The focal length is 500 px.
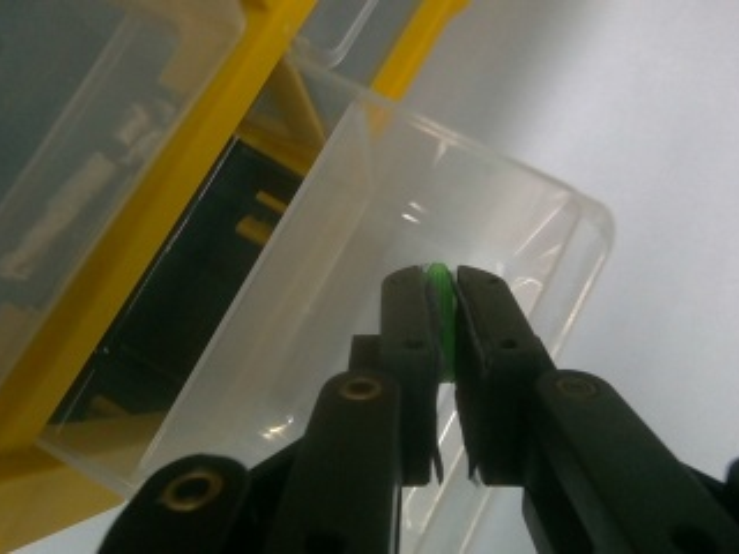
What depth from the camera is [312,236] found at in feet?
0.683

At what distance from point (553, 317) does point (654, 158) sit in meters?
0.092

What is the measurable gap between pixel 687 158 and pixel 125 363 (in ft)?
0.876

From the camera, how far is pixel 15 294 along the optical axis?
0.111 meters

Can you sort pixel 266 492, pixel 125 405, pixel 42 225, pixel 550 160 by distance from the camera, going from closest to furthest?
pixel 266 492
pixel 42 225
pixel 125 405
pixel 550 160

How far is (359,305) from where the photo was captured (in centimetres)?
22.5

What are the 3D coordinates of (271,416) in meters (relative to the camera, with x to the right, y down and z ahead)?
(-0.042, 0.061, 0.219)

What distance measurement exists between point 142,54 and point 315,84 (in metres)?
0.046

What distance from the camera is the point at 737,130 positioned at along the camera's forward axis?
23.0 cm

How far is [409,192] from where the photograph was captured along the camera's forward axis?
0.232m

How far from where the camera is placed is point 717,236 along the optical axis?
0.221 m

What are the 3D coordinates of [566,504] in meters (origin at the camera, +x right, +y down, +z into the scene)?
(0.026, 0.030, 0.064)

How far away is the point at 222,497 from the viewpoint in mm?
56

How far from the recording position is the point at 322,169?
5.46 inches

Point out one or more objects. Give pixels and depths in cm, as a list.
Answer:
- small green plastic peg (437,278): 10.7 cm

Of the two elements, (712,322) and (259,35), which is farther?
(712,322)

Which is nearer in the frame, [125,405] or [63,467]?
[63,467]
